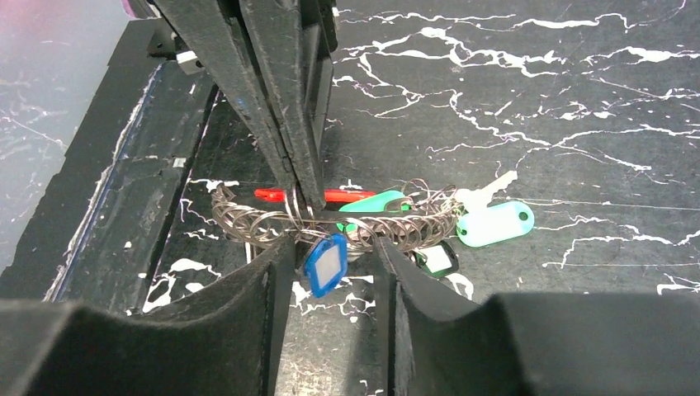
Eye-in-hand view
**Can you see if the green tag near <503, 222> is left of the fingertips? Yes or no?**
No

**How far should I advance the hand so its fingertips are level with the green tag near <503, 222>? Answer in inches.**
About 2.0 in

